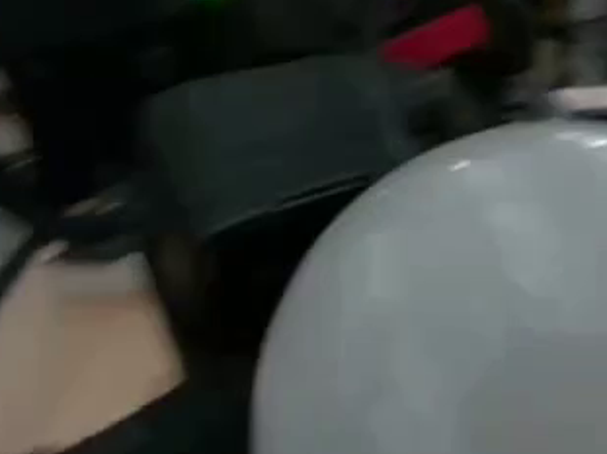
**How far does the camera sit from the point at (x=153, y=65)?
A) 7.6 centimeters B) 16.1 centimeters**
B

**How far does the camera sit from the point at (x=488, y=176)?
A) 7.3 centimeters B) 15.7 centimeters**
A

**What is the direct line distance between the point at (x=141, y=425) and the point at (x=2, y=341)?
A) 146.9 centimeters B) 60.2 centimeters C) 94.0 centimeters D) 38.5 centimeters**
D

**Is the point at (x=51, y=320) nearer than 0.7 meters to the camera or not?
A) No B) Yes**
B

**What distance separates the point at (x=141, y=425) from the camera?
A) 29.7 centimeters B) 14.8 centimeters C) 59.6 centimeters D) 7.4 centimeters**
D

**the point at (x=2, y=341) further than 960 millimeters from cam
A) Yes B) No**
B

